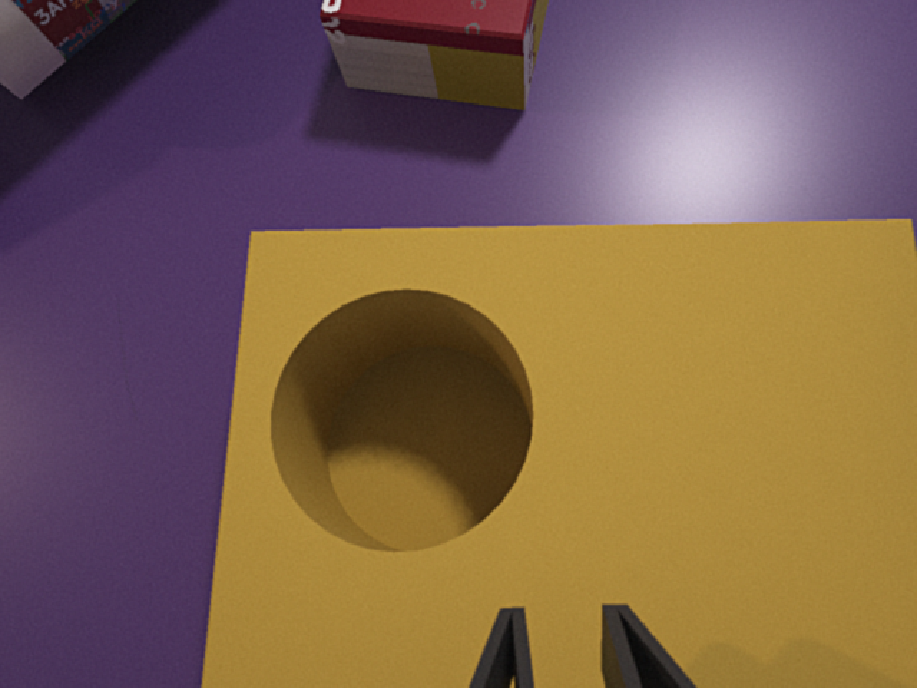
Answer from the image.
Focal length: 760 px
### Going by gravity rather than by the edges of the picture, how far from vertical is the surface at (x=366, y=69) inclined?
Approximately 0°

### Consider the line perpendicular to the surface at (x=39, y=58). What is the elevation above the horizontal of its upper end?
Approximately 21°

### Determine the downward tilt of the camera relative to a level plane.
Approximately 73°

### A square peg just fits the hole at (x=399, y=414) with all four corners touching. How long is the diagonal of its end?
Approximately 45 mm

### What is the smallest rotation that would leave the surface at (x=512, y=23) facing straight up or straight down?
Approximately 0°

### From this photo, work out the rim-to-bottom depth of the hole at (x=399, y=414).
Approximately 37 mm

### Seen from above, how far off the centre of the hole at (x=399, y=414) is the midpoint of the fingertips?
Approximately 42 mm

